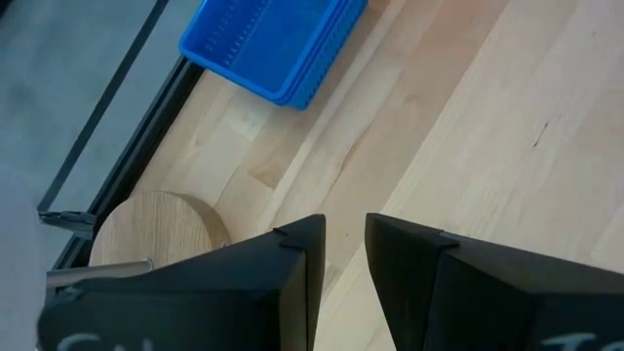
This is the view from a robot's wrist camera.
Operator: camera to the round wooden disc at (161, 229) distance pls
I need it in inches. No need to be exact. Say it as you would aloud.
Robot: Twelve inches
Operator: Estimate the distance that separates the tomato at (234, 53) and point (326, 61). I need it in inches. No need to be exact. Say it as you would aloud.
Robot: No tomato visible
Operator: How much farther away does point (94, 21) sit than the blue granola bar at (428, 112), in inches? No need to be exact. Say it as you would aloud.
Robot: Not in frame
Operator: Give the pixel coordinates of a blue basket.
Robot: (274, 44)
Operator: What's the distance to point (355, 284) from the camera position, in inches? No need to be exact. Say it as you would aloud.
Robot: Ten inches
